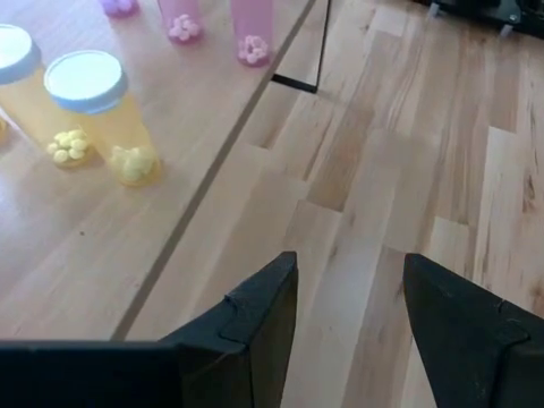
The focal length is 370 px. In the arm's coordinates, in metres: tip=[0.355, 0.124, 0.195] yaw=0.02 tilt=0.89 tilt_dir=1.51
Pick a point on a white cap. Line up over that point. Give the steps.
White cap: at (0, 56)
Spot straight below the gripper: (313, 367)
Gap right in the image ≈ -0.129 m
Gap up in the image ≈ 0.077 m
Image right, in the arm's axes = (cos(yaw), sin(yaw)) = (cos(0.02), sin(0.02)) = (1.000, 0.020)
Image up, in the arm's axes = (-sin(yaw), cos(yaw)) = (-0.020, 1.000)
Move = gap right × image right + gap up × image up = -0.129 × (1.000, 0.020) + 0.077 × (-0.020, 1.000) = (-0.131, 0.074) m
New position = tip + move = (0.355, 0.124) + (-0.131, 0.074) = (0.224, 0.198) m
Distance to move = √((-0.131)² + 0.074²) = 0.150 m
Lined up to begin with (within 0.02 m)? 0.150 ≥ 0.02, so no
